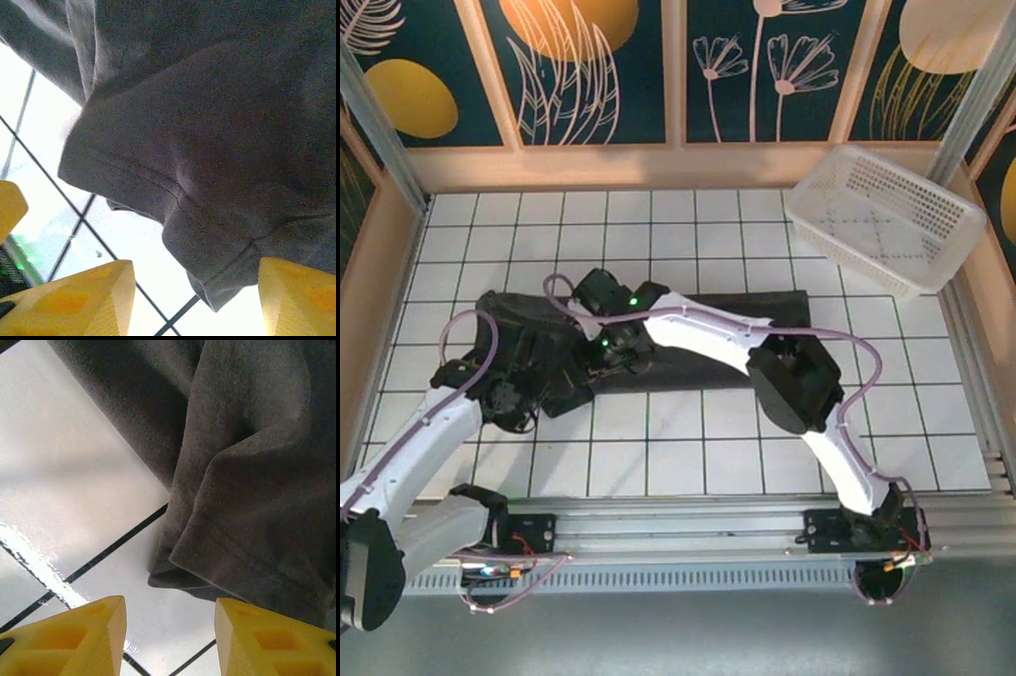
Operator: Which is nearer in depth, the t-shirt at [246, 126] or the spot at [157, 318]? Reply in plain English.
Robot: Measured from the camera, the closer of the t-shirt at [246, 126] and the spot at [157, 318] is the t-shirt at [246, 126].
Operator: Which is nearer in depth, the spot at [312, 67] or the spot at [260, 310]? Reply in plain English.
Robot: Measured from the camera, the closer of the spot at [312, 67] and the spot at [260, 310] is the spot at [312, 67].
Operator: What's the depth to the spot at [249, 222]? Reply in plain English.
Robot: Along the camera's viewing axis, the spot at [249, 222] is 105 millimetres out.
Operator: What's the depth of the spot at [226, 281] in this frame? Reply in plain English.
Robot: The spot at [226, 281] lies at roughly 106 millimetres from the camera.
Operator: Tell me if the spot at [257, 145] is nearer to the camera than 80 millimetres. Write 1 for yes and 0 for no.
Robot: 0
